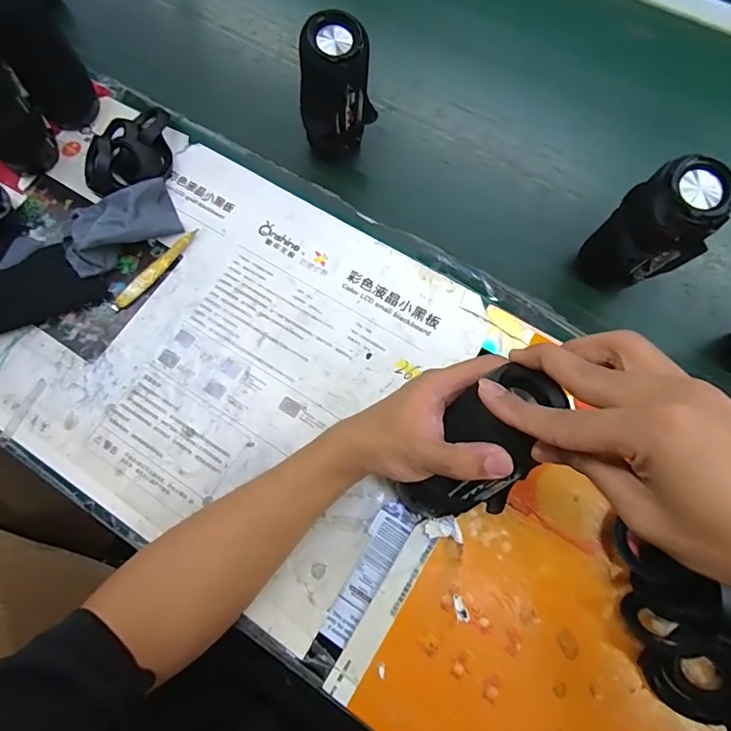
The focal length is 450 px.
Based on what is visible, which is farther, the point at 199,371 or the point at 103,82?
the point at 103,82

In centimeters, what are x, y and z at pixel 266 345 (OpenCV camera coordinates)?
(-10.2, -2.2, 45.9)

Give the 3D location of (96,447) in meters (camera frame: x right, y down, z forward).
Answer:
(-0.257, 0.077, 0.429)

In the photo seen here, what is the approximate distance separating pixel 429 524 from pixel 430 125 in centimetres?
44.6

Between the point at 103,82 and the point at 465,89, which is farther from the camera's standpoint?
the point at 465,89

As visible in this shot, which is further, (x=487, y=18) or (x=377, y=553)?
(x=487, y=18)

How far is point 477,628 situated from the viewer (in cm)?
39.0

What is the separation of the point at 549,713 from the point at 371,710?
0.14 meters

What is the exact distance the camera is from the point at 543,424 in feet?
0.84

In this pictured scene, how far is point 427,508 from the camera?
1.225 ft

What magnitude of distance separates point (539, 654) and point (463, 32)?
2.935 ft

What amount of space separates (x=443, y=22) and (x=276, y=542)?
873 millimetres

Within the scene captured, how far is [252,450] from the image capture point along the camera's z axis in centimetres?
43.0

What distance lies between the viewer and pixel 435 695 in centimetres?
37.9

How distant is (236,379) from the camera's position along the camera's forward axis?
0.45m

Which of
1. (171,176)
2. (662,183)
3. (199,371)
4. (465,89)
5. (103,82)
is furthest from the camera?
(465,89)

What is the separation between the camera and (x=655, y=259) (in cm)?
42.3

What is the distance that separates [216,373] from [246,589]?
19.7 cm

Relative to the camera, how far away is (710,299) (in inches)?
19.40

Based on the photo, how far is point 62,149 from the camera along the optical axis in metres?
0.52

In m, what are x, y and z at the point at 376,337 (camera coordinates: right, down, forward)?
(0.010, -0.031, 0.464)

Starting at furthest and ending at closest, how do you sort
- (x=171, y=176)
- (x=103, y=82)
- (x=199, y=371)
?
(x=103, y=82)
(x=171, y=176)
(x=199, y=371)

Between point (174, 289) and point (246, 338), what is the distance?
0.322 feet
